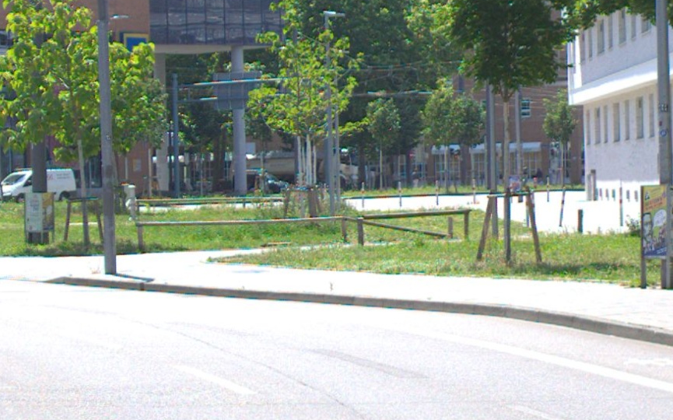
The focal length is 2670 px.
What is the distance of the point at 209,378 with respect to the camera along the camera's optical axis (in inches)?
839

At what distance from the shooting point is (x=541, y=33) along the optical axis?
131ft

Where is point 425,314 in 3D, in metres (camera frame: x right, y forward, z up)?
(1.06, 31.55, -1.23)

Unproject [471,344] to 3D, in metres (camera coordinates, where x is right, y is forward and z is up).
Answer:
(1.32, 25.92, -1.30)

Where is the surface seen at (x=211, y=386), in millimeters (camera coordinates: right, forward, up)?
(-960, 20402, -1348)

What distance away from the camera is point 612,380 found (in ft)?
70.7

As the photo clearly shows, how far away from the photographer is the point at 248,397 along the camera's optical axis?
19.6 m

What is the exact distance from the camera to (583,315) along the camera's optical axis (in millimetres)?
28897

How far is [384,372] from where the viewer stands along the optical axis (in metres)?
22.4

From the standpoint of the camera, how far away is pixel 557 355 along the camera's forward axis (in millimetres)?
24625

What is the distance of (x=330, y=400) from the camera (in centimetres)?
1939

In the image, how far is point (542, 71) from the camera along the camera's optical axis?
1574 inches
